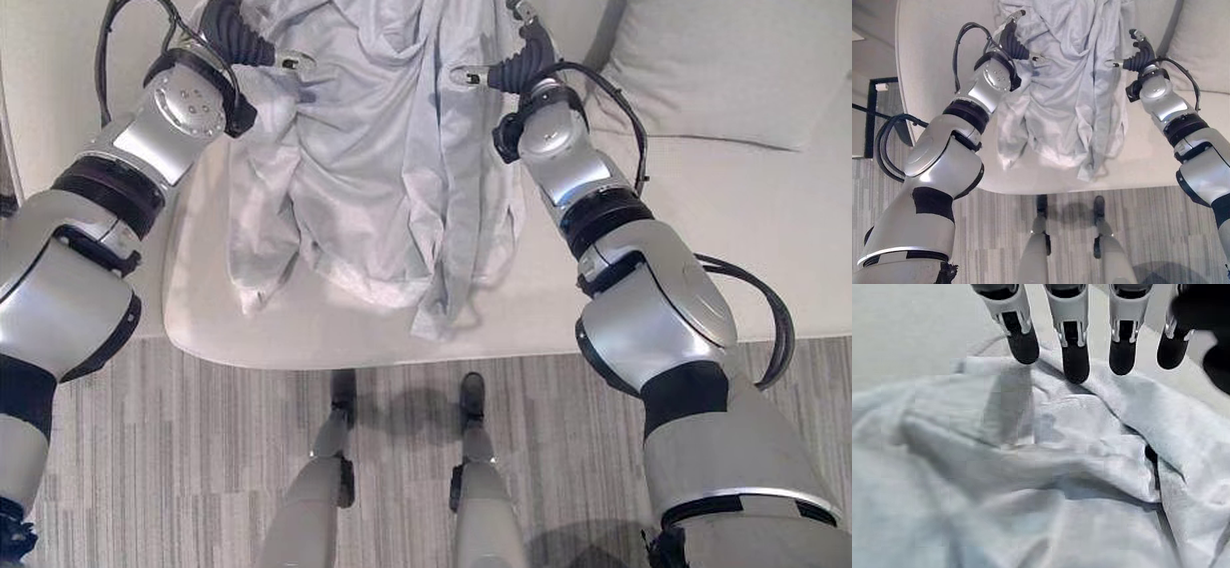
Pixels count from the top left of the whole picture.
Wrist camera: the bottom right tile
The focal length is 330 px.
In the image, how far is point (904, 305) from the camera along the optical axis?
0.320 metres

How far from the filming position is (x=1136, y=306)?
0.447 feet

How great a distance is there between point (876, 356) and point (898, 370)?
0.82 inches

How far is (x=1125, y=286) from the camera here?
4.78 inches

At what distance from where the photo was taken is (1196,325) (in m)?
0.060

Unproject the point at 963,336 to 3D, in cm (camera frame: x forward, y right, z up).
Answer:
(34.4, -7.4, 8.9)

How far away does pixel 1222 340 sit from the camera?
0.189ft

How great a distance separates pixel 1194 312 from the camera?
0.190 feet

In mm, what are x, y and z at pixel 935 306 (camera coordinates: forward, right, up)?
(328, -97, 112)

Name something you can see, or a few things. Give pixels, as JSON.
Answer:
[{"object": "cloth", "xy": [1013, 509]}]

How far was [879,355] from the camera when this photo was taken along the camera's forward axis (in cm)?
32.7

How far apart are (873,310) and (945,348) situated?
0.065 m

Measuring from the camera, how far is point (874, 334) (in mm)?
320
